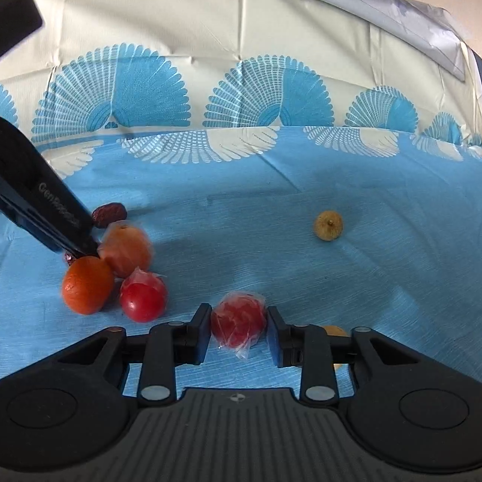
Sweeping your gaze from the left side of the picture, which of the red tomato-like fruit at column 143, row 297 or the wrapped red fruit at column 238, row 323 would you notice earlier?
The red tomato-like fruit

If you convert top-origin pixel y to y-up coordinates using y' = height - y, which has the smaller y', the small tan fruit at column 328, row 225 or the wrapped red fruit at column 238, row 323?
The wrapped red fruit

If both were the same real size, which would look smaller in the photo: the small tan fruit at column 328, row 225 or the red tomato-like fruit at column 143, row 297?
The small tan fruit

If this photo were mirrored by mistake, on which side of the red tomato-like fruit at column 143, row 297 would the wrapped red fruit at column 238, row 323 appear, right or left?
Left

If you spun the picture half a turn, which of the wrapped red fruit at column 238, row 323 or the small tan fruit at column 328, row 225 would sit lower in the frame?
The small tan fruit

